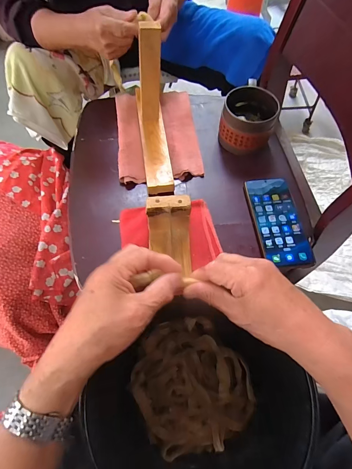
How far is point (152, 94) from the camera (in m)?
0.40
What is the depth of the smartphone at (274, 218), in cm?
43.9
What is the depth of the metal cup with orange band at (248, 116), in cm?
49.4
